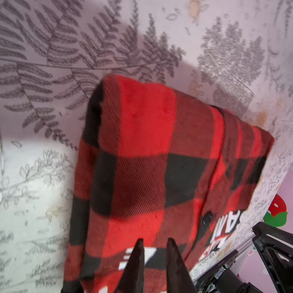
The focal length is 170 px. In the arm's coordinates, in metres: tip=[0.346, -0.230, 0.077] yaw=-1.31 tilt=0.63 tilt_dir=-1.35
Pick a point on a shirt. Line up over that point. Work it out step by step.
Shirt: at (152, 163)
Where the gripper would land: (134, 217)
Error right in the picture ≈ 0.016 m
Error up in the picture ≈ 0.034 m
Picture right, in the arm's axes = (cos(yaw), sin(yaw)) = (cos(-1.31), sin(-1.31)) = (0.258, -0.966)
Picture up, in the arm's axes = (-sin(yaw), cos(yaw)) = (0.966, 0.258)
Move = error right × picture right + error up × picture up = 0.016 × (0.258, -0.966) + 0.034 × (0.966, 0.258) = (0.037, -0.007) m
Goal = tip + move = (0.346, -0.230) + (0.037, -0.007) = (0.383, -0.237) m
Length of the move = √(0.037² + (-0.007)²) = 0.038 m
Lined up already (within 0.02 m)? 0.038 ≥ 0.02, so no
